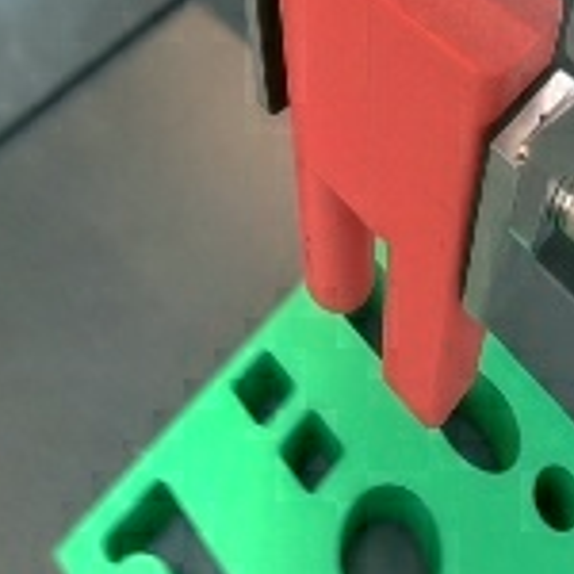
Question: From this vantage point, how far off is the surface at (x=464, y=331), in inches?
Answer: 5.8 inches

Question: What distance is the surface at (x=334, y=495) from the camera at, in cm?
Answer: 30.8 centimeters

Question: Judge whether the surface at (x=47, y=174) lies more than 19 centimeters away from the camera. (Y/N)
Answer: Y

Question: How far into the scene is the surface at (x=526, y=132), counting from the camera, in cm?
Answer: 10.1 centimeters

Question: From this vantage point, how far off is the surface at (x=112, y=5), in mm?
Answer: 515 millimeters

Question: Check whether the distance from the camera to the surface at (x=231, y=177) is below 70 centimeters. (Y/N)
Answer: Y

